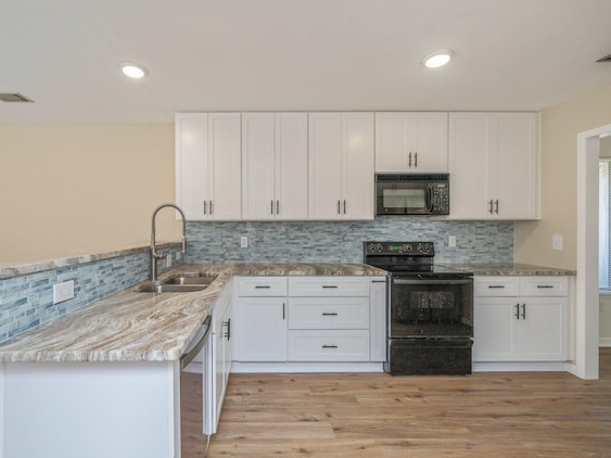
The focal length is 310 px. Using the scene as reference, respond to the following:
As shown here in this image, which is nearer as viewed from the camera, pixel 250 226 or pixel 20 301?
pixel 20 301

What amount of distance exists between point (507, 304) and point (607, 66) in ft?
6.15

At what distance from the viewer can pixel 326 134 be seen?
2.98 meters

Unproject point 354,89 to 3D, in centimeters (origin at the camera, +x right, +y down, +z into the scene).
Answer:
(38, -111, 251)

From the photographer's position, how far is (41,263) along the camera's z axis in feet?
3.99

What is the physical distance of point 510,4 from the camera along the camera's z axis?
5.27ft

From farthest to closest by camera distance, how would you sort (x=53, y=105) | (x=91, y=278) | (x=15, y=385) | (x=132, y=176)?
(x=132, y=176)
(x=53, y=105)
(x=91, y=278)
(x=15, y=385)

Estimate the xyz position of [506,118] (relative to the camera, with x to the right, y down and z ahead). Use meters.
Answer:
(1.90, -1.05, 3.08)

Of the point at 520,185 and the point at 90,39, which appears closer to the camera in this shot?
the point at 90,39

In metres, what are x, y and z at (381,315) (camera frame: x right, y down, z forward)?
(0.65, 0.74, 2.73)

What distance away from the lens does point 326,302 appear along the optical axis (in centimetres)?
271

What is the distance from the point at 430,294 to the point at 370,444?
51.1 inches

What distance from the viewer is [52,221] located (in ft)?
10.5

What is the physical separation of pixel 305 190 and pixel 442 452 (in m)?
2.15

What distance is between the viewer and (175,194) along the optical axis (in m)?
3.11

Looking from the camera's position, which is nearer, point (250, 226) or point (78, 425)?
point (78, 425)

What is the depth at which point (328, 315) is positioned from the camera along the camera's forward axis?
2.71m

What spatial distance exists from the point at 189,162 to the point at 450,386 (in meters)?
2.94

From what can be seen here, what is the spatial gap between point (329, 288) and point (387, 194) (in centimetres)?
105

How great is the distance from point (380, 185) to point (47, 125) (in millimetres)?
3496

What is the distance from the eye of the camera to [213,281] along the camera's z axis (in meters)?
2.30

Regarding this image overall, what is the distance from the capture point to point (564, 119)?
288 centimetres

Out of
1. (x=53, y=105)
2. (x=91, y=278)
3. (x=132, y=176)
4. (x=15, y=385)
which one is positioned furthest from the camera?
(x=132, y=176)
